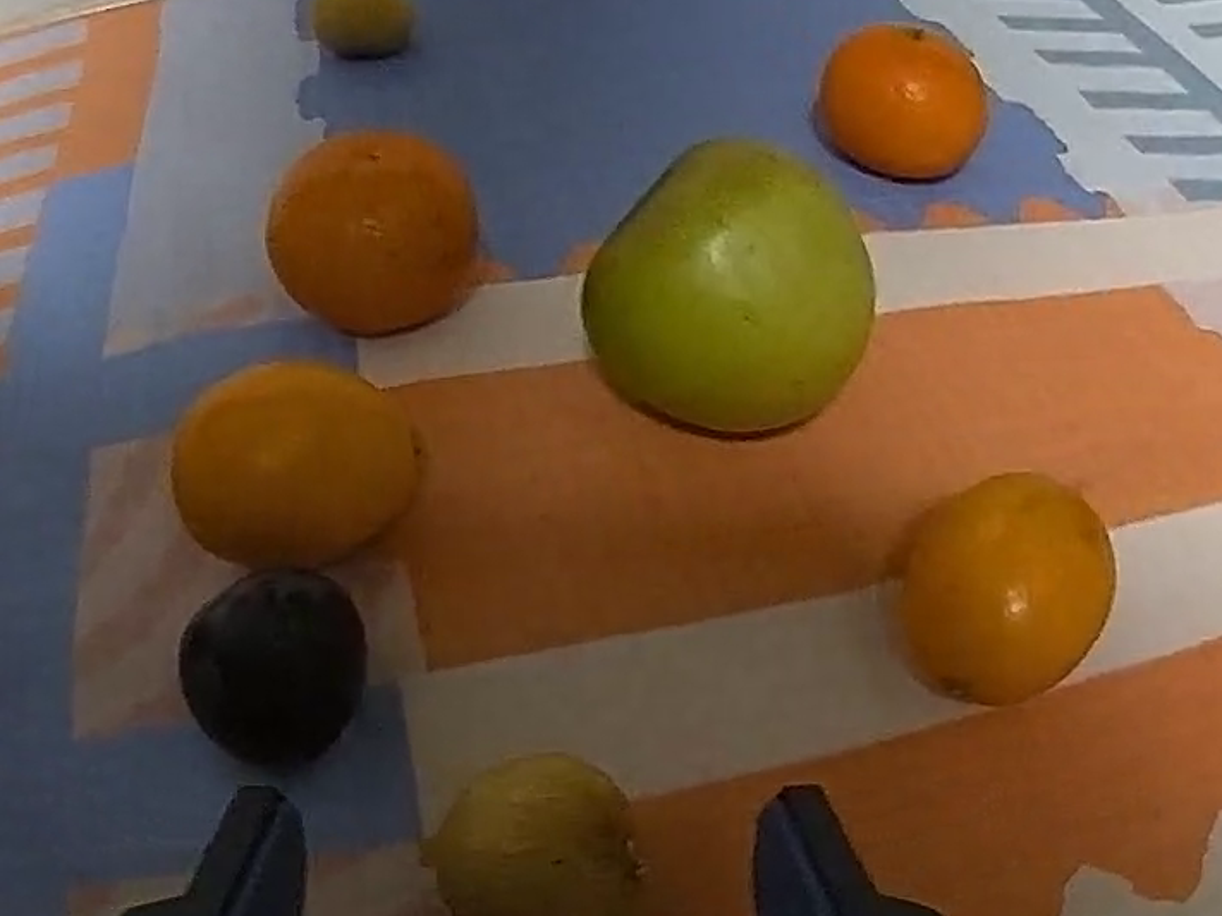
Q: With only leftward moves allowed in the camera's view, which of the green apple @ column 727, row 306 or the dark fruit @ column 277, row 648 should be moved to close the gap between them?
Options: the green apple | the dark fruit
A: the green apple
Q: Moving the center of a region of interest from the dark fruit @ column 277, row 648 over to the green apple, is the horizontal move to the left or right?
Options: left | right
A: right
Q: Which has less clearance from the photo's bottom edge, the dark fruit @ column 277, row 648 or the green apple?
Options: the dark fruit | the green apple
A: the dark fruit
